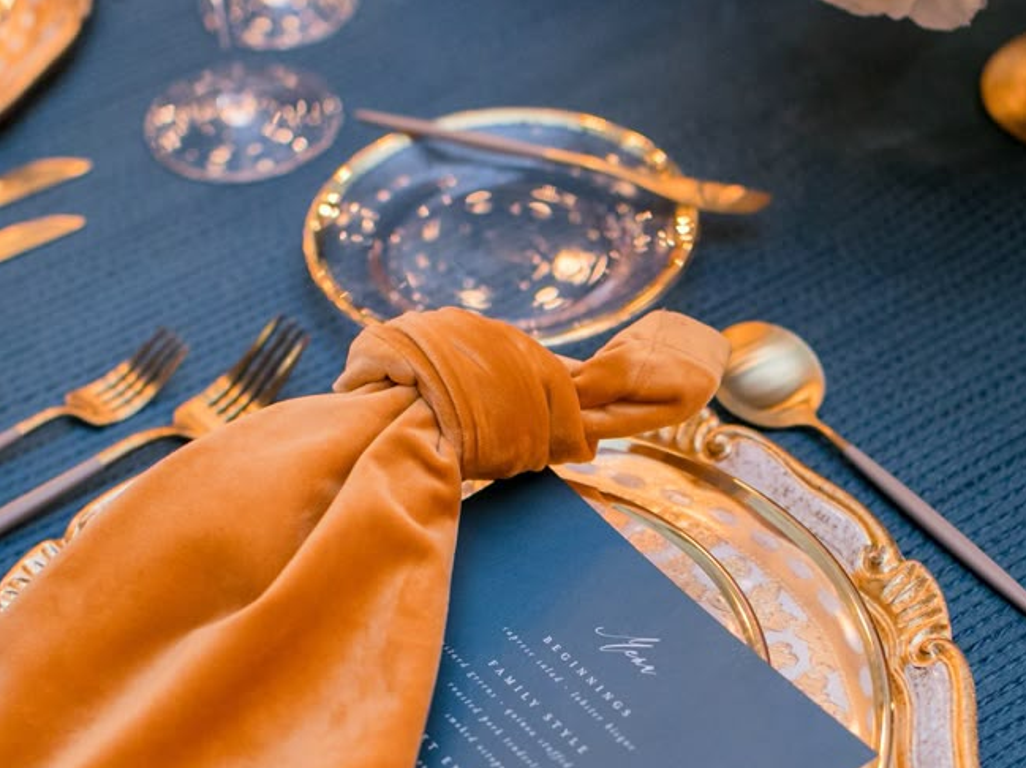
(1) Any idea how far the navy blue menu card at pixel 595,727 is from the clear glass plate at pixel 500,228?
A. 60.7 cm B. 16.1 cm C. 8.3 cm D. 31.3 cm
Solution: D
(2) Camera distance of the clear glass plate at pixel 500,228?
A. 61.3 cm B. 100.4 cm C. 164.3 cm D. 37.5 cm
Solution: B
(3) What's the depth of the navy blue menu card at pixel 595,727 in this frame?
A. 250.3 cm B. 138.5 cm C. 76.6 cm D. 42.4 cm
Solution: C
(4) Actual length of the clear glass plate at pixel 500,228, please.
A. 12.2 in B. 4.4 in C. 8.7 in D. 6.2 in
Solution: D
